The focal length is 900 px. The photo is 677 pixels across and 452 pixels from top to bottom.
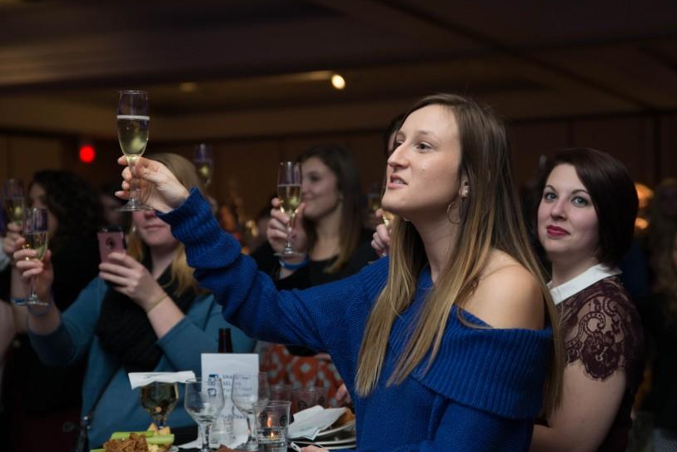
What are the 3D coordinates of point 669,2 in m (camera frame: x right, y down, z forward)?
(2.40, -1.62, 6.48)

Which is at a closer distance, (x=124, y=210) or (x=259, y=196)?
(x=124, y=210)

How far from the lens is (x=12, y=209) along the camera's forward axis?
3699 millimetres

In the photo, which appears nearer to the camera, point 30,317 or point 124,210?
point 124,210

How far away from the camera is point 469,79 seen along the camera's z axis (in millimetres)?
11029

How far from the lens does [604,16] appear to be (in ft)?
22.0

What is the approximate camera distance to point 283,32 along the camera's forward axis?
7.71 metres

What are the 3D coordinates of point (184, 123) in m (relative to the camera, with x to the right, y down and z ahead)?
(-2.35, -1.56, 13.83)

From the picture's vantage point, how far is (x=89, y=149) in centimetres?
1292

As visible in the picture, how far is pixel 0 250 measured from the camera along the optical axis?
409 cm

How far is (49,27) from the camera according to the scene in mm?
8320

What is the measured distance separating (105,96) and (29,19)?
3.37 m

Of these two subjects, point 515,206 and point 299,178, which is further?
point 299,178

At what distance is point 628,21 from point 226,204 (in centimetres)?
360

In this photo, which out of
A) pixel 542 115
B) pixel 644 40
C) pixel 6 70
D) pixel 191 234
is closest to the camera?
pixel 191 234

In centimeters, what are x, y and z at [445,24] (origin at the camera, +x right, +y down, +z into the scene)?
(78, -147, 655)

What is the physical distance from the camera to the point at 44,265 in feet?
9.44

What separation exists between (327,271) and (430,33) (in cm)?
382

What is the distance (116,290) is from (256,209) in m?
10.9

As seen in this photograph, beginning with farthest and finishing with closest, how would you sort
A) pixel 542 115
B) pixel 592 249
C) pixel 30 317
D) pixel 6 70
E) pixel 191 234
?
pixel 542 115 → pixel 6 70 → pixel 30 317 → pixel 592 249 → pixel 191 234

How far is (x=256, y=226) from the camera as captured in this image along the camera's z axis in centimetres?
694

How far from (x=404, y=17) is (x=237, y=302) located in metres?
4.76

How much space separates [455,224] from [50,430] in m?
2.72
